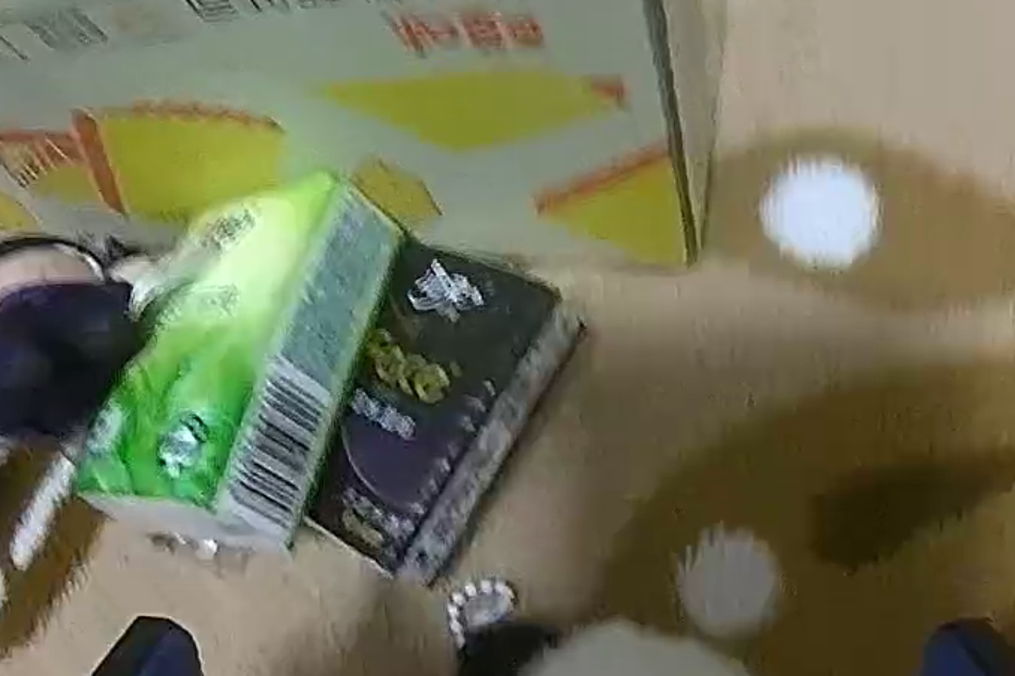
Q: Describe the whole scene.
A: A bright green package with a barcode leans over a dark, flat box-like item, with a large pale box with yellow and red shapes behind them. They rest on a tan and brown patterned surface with white round spots. Some dark objects and a small ring of pale beads are partly visible around them, and two dark gripper tips show at the bottom edge.
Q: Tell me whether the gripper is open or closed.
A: It is open.
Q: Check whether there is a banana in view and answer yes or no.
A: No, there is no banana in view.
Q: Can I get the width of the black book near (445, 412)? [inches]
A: 1.5
